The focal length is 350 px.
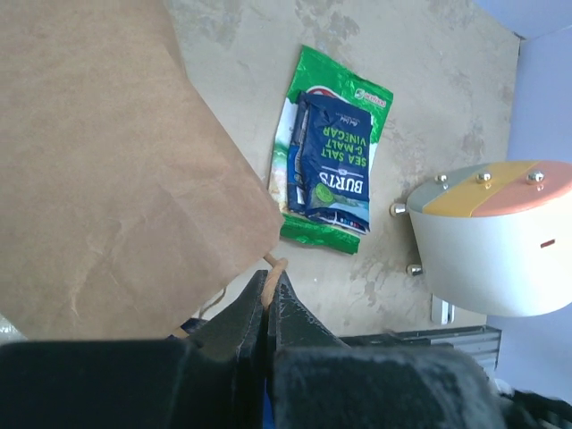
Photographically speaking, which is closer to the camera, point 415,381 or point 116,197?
point 415,381

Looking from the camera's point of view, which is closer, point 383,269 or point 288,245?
point 288,245

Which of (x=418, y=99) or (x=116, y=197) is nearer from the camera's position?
(x=116, y=197)

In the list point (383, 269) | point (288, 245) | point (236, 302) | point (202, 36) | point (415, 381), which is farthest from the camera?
point (383, 269)

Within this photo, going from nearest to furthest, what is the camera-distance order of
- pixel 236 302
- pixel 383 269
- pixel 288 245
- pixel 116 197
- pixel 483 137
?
pixel 236 302
pixel 116 197
pixel 288 245
pixel 383 269
pixel 483 137

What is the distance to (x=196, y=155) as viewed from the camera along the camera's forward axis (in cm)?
19.2

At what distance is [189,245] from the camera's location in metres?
0.178

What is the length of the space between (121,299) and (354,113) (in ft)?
1.487

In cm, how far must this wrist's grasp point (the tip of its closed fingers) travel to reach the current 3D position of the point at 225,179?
6.9

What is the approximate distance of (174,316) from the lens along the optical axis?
0.175 metres

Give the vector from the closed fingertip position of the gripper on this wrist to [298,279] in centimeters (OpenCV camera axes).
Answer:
(2.1, 7.1, 39.5)

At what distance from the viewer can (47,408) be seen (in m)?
0.029

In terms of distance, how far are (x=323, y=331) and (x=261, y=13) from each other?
513 millimetres

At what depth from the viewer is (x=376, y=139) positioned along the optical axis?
0.593 meters

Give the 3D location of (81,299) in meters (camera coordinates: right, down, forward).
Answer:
(-0.106, 0.042, 0.175)

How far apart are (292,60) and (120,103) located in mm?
377

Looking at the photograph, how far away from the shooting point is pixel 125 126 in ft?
0.622

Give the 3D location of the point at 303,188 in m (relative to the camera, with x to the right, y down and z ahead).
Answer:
(0.018, -0.041, 0.486)

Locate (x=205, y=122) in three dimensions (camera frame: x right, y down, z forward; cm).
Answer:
(-5.0, -5.5, 20.2)

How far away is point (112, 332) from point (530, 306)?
528 mm

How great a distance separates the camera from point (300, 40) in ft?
1.704

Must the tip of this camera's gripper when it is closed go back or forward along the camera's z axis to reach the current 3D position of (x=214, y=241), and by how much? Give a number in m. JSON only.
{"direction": "forward", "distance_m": 0.031}

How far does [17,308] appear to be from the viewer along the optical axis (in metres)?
0.175

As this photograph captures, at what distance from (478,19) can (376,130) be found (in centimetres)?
42.1

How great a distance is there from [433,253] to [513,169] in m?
0.186

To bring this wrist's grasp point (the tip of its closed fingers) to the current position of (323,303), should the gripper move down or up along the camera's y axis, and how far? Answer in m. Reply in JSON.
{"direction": "down", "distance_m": 0.116}

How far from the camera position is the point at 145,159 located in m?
0.186
